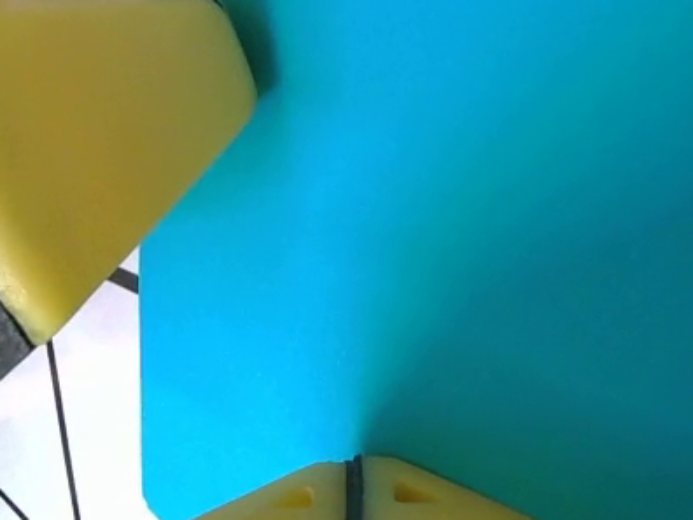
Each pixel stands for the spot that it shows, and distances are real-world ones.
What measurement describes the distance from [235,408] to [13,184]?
58 mm

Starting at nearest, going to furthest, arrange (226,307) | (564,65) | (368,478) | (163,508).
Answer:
(564,65), (368,478), (226,307), (163,508)

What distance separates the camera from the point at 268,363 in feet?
0.340

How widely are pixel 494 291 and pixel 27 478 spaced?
0.183m

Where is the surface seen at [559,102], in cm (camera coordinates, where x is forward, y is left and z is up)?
(6.4, -2.0, 1.5)

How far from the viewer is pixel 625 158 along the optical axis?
0.199 feet

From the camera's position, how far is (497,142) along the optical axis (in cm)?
6.9

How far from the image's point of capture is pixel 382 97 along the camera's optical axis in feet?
0.254

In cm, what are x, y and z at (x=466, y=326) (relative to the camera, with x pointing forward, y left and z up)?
(7.7, -1.3, -0.7)

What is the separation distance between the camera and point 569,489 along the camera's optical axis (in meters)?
0.073

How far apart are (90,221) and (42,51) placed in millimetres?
17

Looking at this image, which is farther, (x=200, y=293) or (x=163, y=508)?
(x=163, y=508)

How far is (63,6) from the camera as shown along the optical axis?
0.068 meters

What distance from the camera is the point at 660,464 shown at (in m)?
0.066

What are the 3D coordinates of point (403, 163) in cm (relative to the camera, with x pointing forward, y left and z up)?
(7.7, -0.6, 1.1)

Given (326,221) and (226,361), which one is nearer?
(326,221)

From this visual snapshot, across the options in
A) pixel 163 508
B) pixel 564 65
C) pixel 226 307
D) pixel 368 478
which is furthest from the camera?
pixel 163 508

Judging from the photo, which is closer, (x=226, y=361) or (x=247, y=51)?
(x=247, y=51)

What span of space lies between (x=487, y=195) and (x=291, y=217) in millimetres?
30

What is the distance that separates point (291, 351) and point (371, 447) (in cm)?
1.8

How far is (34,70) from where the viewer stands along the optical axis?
66mm

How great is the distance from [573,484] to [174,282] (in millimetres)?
71

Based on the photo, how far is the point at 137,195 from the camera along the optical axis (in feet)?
0.249
